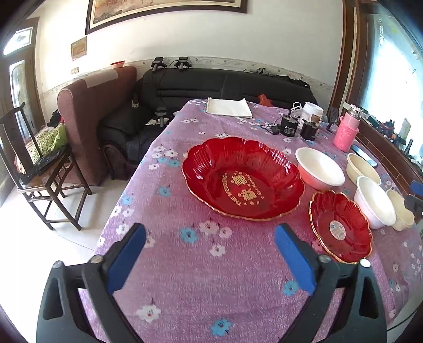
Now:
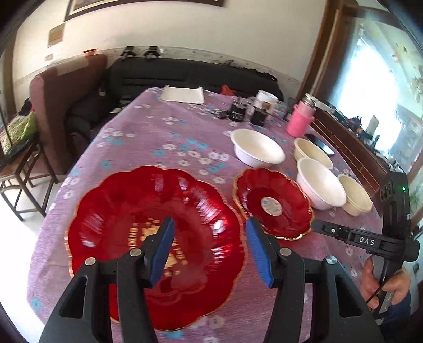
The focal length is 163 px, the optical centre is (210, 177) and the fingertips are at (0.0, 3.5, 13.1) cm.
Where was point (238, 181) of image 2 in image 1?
[311, 207]
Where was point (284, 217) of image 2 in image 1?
[349, 240]
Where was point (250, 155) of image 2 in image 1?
[316, 178]
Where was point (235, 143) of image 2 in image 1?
[301, 165]
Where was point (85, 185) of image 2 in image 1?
[143, 218]
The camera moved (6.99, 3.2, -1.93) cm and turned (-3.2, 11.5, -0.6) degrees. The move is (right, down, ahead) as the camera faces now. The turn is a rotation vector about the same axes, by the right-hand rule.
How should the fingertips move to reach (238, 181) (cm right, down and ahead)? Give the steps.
Match in image 1: (311, 207)
Lens distortion: too large to triangulate
Estimated depth: about 28.1 cm
Right of the camera = (x - centre x) * depth / focal length = (238 - 210) * 28.1 / 163 = 4.8 cm
Down from the camera = (y - centre y) * depth / focal length = (181 - 177) * 28.1 / 163 = 0.7 cm
Offset = (right, down, depth) - fingertips = (4.8, 0.7, 28.1) - (0.0, 3.5, 13.1) = (4.8, -2.8, 15.0) cm
Between the fingers? no
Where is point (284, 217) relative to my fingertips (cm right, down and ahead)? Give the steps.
Match in image 1: (349, 240)
Lens distortion: too large to triangulate
Estimated depth: about 27.2 cm
Right of the camera: about 13.7 cm
Down from the camera: about 7.3 cm
Offset = (right, down, depth) - fingertips = (13.7, 7.3, 27.2) - (0.0, 3.5, 13.1) = (13.7, 3.8, 14.1) cm
Between the fingers? no
